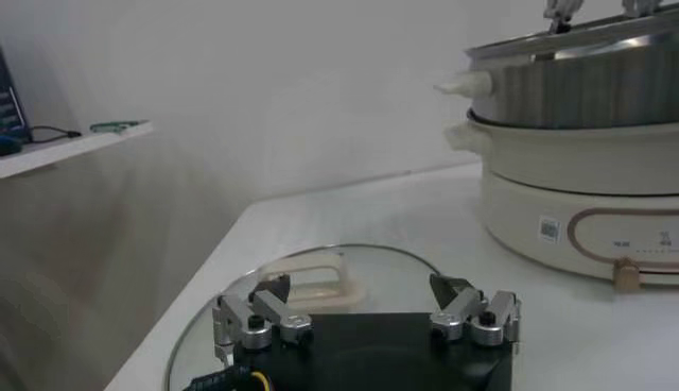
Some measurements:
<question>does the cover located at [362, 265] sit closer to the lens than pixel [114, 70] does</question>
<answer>Yes.</answer>
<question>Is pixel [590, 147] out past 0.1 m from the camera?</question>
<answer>Yes.</answer>
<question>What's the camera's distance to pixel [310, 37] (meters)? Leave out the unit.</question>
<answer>0.640</answer>
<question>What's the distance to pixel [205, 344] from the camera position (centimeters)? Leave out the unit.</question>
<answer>35.1</answer>
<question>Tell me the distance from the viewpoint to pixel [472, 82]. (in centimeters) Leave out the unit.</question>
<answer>34.4</answer>
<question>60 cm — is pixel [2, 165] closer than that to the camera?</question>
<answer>Yes.</answer>
